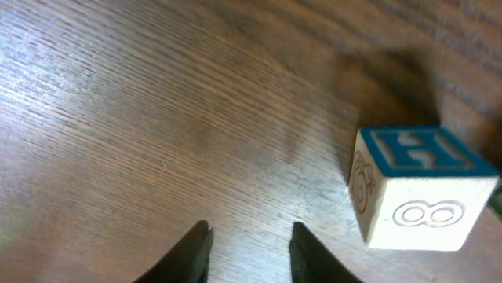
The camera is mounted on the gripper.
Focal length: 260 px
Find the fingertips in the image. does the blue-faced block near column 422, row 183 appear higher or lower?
higher

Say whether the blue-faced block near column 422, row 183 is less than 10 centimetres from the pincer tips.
yes

